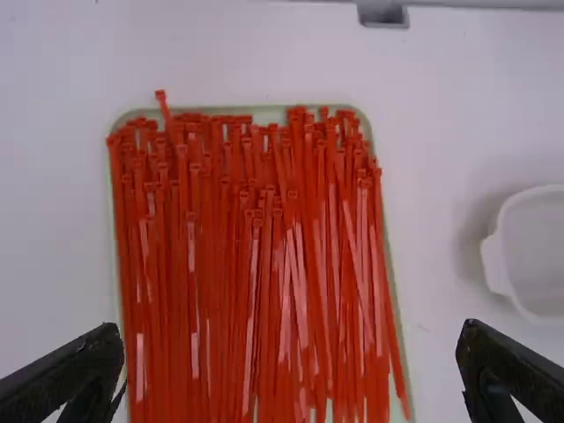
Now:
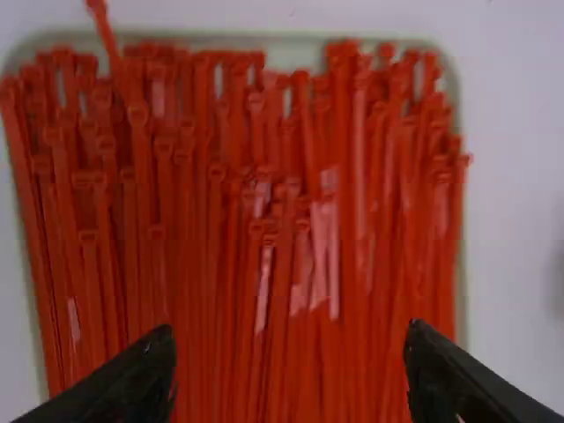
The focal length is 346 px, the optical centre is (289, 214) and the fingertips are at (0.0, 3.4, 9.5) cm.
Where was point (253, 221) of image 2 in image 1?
[247, 210]
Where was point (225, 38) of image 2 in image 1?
[229, 109]
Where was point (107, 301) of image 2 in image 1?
[160, 257]
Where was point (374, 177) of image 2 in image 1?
[321, 184]
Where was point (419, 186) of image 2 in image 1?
[351, 188]
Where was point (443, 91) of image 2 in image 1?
[362, 132]
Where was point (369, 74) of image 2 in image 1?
[314, 124]
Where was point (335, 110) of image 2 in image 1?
[294, 145]
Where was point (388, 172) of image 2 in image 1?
[330, 181]
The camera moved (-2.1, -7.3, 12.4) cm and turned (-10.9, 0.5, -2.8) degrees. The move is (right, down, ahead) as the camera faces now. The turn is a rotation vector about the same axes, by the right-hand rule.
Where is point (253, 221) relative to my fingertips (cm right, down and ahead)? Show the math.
Match in image 1: (247, 210)
Lens distortion: small
Without the rotation = (247, 210) rotated by (10.9, -0.5, 2.8) degrees = (245, 141)
Disparity in y = 141 - 221 = -80 px
Pixels from centre = 141 - 214 = -73 px
Depth = (focal length × move down - pixels from centre × move ahead) / disparity = (346 × (-7.3) - (-73) × 12.4) / (-80) = (-2525.8 - (-905.2)) / (-80) = -1620.6 / (-80) = 20.3 cm
Right of the camera = (x - centre x) × depth / focal length = (253 - 289) × 20.3 / 346 = -2.1 cm
Down from the camera = (y - centre y) × depth / focal length = (221 - 214) × 20.3 / 346 = 0.4 cm
From the fingertips = (right, down, depth) - fingertips = (-2.1, 0.4, 20.3) - (0.0, 3.4, 9.5) = (-2.1, -3.0, 10.8) cm
Between the fingers? no
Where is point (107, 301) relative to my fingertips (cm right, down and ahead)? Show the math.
Match in image 1: (160, 257)
Lens distortion: small
Without the rotation = (160, 257) rotated by (10.9, -0.5, 2.8) degrees = (157, 185)
Disparity in y = 185 - 301 = -116 px
Pixels from centre = 185 - 214 = -29 px
Depth = (focal length × move down - pixels from centre × move ahead) / disparity = (346 × (-7.3) - (-29) × 12.4) / (-116) = (-2525.8 - (-359.6)) / (-116) = -2166.2 / (-116) = 18.7 cm
Right of the camera ≈ -10.0 cm
Down from the camera ≈ 4.8 cm
From the fingertips = (right, down, depth) - fingertips = (-10.0, 4.8, 18.7) - (0.0, 3.4, 9.5) = (-10.0, 1.4, 9.2) cm
Between the fingers? no
